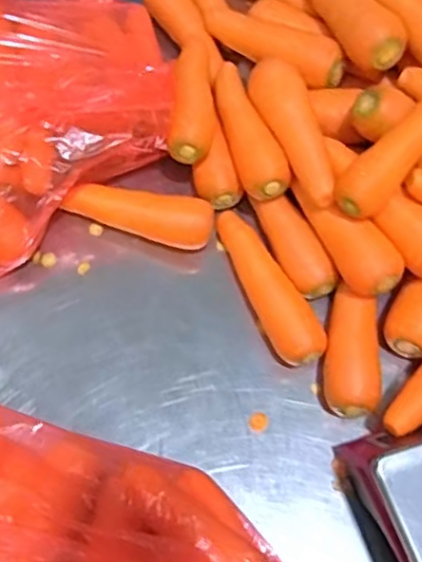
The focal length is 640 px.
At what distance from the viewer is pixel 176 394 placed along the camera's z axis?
0.626 metres

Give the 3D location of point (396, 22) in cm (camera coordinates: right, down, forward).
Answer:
(19.1, -26.7, 68.4)

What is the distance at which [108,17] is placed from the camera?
0.766 meters

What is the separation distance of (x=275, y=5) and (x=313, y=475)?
548 millimetres

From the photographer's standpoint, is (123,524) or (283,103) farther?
(283,103)

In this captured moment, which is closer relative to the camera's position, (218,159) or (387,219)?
(387,219)

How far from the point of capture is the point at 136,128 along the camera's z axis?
0.643 metres

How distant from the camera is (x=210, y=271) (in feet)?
2.266

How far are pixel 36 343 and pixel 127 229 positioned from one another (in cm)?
15.7

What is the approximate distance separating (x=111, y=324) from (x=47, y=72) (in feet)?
0.871

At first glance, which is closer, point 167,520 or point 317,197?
point 167,520

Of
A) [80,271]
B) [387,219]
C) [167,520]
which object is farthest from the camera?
[80,271]

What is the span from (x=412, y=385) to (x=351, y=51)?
364mm

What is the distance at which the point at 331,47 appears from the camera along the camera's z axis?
72.6 cm

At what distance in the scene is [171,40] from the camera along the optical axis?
2.642ft

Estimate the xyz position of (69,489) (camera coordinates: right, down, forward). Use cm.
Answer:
(-11.1, 16.4, 49.2)

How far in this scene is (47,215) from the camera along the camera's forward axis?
26.05 inches

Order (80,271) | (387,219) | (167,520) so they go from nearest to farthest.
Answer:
(167,520), (387,219), (80,271)

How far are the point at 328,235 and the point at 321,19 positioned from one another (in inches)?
11.72

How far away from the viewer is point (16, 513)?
0.470 m

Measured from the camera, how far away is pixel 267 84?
0.680 metres

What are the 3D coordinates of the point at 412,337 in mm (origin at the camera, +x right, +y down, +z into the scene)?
(190, 54, 615)

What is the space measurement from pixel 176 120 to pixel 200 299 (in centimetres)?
18.8
